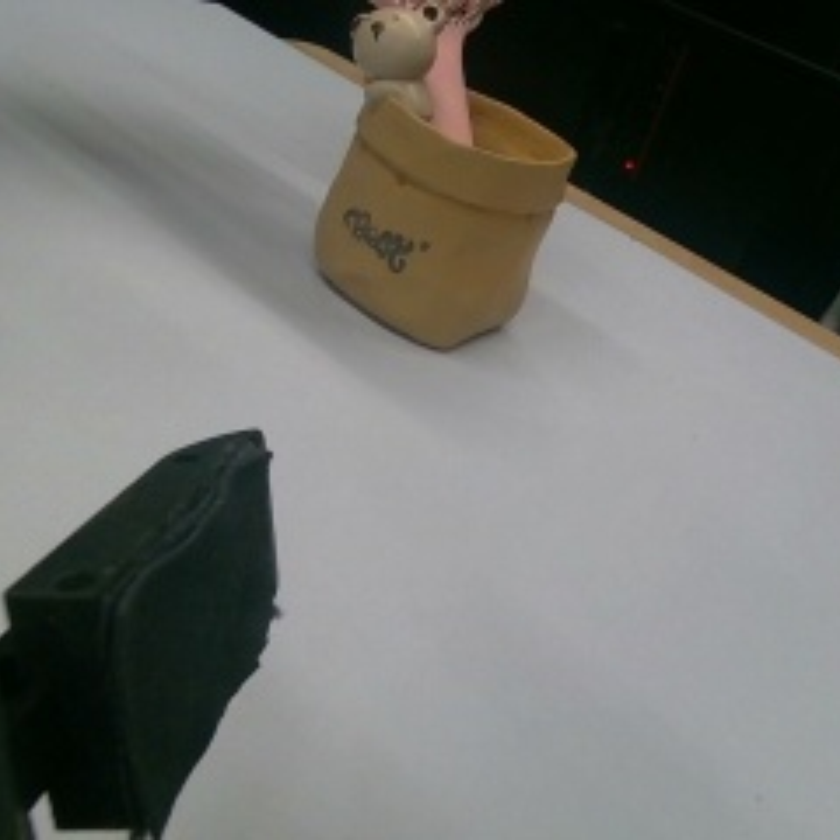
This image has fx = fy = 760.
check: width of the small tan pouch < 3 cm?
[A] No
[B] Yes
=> A
